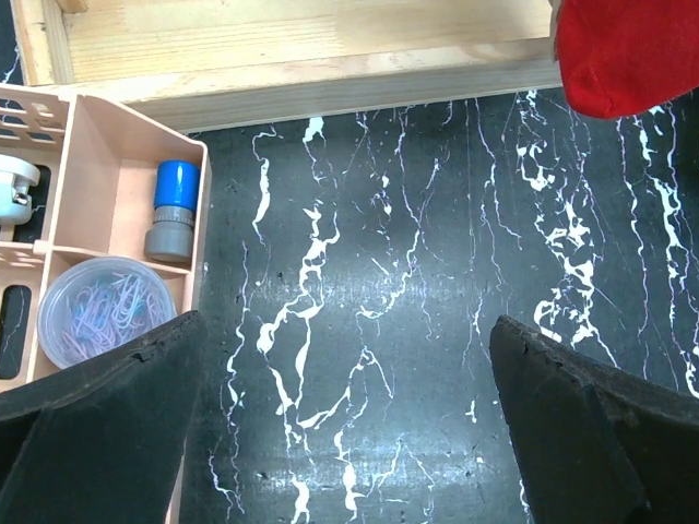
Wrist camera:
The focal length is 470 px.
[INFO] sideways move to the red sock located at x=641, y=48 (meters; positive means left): -0.127
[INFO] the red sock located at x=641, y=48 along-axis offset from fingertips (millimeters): 121
